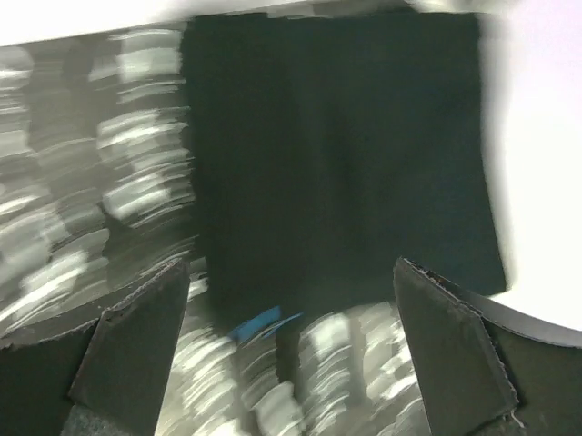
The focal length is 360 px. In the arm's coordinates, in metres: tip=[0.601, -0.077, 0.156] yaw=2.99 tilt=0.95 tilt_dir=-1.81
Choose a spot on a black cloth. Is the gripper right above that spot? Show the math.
Black cloth: pixel (336, 144)
Going straight down, the gripper lands at: (270, 259)
Offset right in the image ≈ 0.057 m
Offset up in the image ≈ 0.098 m
Image right, in the arm's axes = (cos(yaw), sin(yaw)) = (cos(2.99), sin(2.99)) = (-0.989, 0.151)
Image up, in the arm's axes = (-sin(yaw), cos(yaw)) = (-0.151, -0.989)
Move = offset right × image right + offset up × image up = 0.057 × (-0.989, 0.151) + 0.098 × (-0.151, -0.989) = (-0.071, -0.088) m
Goal = tip + move = (0.601, -0.077) + (-0.071, -0.088) = (0.530, -0.165) m
Length of the move = √((-0.071)² + (-0.088)²) = 0.113 m
Lined up (within 0.02 m)? 0.113 ≥ 0.02, so no
